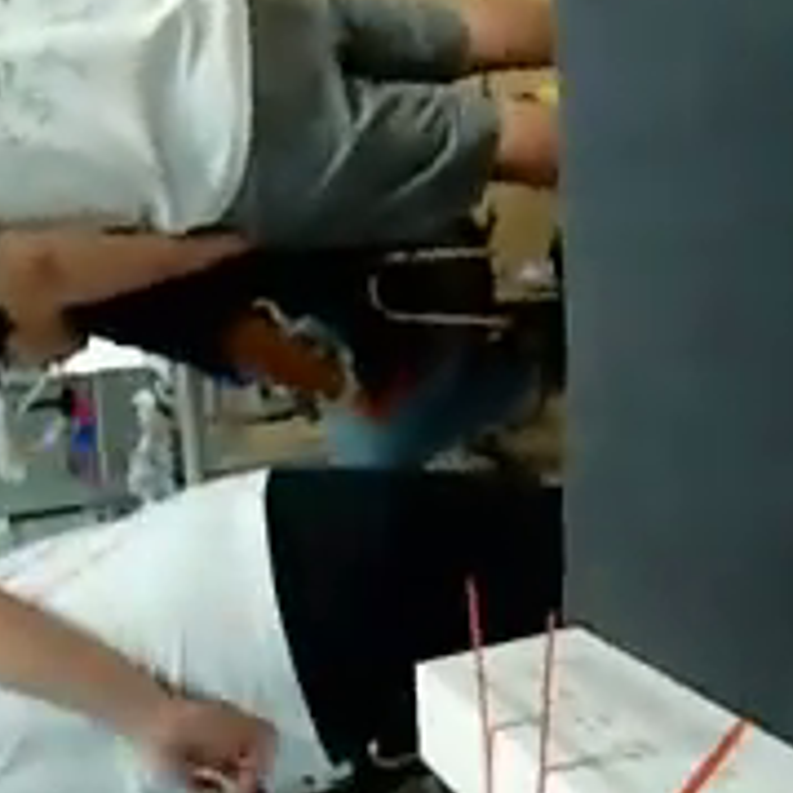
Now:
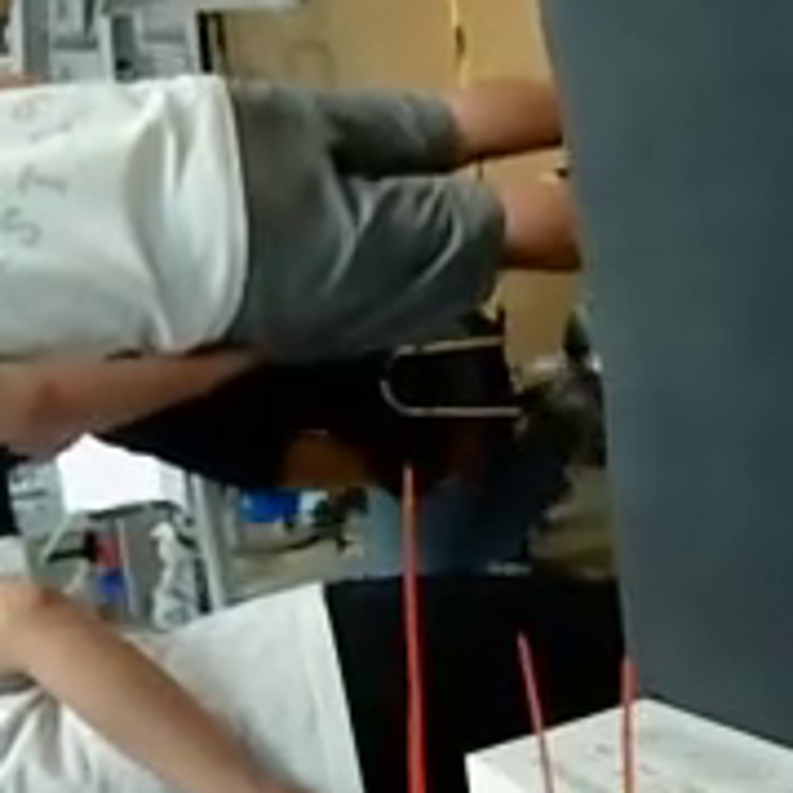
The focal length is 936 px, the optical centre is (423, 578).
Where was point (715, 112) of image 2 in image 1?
[695, 136]
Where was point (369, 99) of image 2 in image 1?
[383, 3]
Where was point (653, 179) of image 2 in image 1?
[633, 181]
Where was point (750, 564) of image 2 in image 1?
[675, 529]
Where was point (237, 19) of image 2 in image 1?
out of view
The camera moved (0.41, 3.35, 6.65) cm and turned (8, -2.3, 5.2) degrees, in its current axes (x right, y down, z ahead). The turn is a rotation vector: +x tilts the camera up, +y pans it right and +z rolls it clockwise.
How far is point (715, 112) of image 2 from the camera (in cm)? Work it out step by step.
In image 1: (695, 136)
Lens distortion: too large to triangulate
Depth ≈ 34.6 cm
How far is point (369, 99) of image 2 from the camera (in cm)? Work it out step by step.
In image 1: (383, 3)
Lens distortion: too large to triangulate
Depth ≈ 111.2 cm
